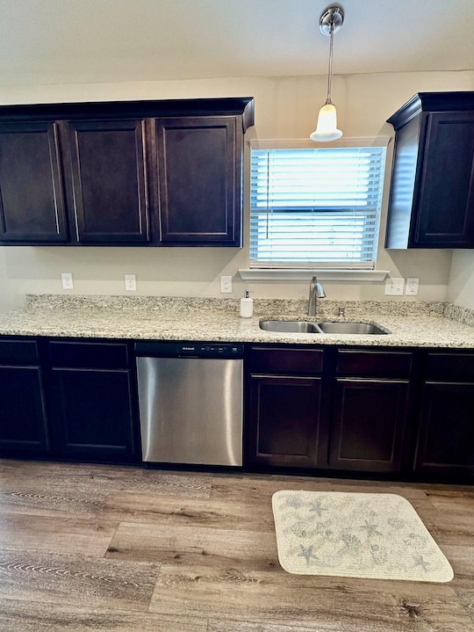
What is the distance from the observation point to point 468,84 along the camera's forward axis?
2.20 meters

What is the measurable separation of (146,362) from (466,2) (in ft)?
9.23

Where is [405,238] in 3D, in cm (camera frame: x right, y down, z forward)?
(112, -52, 216)

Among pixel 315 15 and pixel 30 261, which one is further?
pixel 30 261

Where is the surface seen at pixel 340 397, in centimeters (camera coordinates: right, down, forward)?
(64, 50, 204)

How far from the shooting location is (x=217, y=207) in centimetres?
212

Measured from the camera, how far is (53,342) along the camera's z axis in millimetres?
2085

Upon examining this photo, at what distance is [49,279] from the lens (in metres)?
2.67

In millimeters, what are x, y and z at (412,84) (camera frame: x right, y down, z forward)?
(1232, -1622, 2232)

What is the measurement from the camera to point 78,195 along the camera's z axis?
2.17m

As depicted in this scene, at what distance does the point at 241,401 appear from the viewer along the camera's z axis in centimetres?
209

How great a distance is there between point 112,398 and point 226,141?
182cm

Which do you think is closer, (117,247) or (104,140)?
(104,140)

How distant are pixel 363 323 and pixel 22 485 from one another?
2546 mm

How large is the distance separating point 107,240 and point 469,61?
272 centimetres

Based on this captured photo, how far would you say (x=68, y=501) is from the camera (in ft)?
6.47

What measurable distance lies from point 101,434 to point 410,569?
189 centimetres

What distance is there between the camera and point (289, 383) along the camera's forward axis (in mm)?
2046

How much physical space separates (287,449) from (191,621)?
3.32 feet

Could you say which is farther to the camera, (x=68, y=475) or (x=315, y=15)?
(x=68, y=475)

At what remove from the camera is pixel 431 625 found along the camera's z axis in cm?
136

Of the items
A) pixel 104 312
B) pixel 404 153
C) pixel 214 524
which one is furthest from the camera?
pixel 104 312

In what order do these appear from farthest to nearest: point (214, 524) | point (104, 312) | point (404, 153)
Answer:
point (104, 312)
point (404, 153)
point (214, 524)
